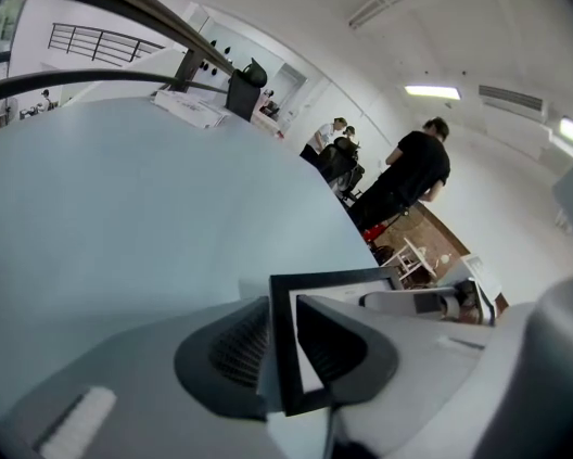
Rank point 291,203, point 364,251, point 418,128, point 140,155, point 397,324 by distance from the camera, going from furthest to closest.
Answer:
point 418,128 > point 364,251 > point 291,203 > point 140,155 > point 397,324

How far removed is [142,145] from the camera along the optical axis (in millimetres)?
170

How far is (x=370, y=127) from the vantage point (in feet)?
10.490

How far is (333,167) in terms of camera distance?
63.23 inches

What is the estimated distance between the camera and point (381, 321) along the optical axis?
0.062m

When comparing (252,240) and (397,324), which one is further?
(252,240)

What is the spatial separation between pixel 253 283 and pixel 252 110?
5.129 ft

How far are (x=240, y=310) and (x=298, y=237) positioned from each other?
0.200 meters

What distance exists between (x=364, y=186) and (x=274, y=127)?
11.558 ft

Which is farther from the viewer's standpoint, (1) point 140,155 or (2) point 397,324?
(1) point 140,155

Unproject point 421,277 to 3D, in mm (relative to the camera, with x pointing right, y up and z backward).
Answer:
(2089, -771, -2105)

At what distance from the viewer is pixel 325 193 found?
640 mm

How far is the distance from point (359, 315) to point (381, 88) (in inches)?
178.52

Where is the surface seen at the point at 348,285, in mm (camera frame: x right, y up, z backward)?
(58, -53, -145)

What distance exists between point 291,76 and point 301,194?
537.1 cm

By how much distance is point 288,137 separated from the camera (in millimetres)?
3319

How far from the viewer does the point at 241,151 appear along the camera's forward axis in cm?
39.4

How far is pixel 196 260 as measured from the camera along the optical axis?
5.30 inches

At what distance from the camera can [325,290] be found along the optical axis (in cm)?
13.7

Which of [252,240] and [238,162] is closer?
[252,240]

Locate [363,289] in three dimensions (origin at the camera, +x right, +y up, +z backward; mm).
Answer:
(74, -58, -146)

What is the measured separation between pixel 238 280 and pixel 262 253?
0.172 ft

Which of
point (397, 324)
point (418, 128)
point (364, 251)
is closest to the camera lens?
point (397, 324)
